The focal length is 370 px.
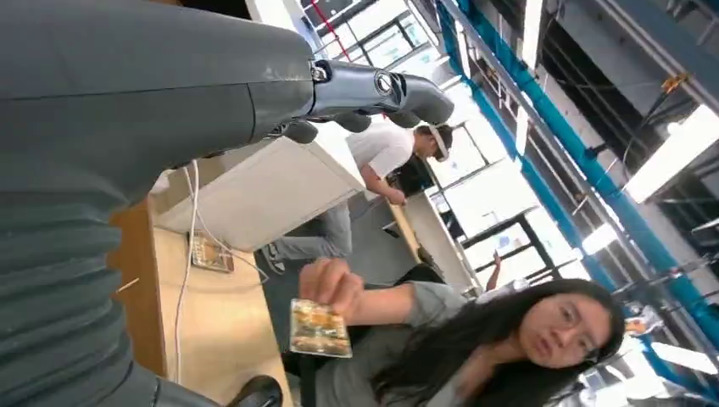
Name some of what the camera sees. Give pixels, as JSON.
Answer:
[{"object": "card", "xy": [319, 328]}]

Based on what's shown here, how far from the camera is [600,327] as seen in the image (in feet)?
2.088

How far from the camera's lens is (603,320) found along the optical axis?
0.638m

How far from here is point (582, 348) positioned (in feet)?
2.101
